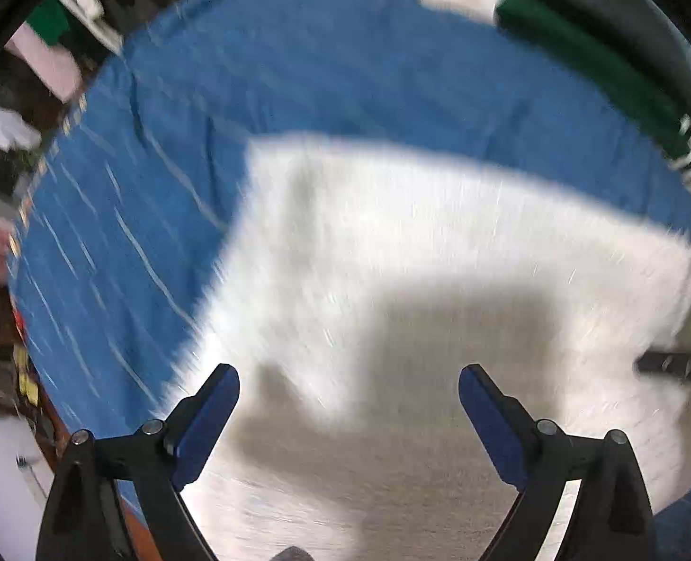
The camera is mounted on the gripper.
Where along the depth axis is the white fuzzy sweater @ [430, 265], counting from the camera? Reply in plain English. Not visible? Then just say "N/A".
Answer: About 17.8 centimetres.
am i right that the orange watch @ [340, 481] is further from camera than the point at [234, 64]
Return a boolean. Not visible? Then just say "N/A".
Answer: N/A
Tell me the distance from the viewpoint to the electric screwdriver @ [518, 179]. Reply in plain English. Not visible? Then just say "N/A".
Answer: N/A
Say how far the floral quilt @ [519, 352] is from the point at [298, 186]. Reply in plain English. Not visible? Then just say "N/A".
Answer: N/A
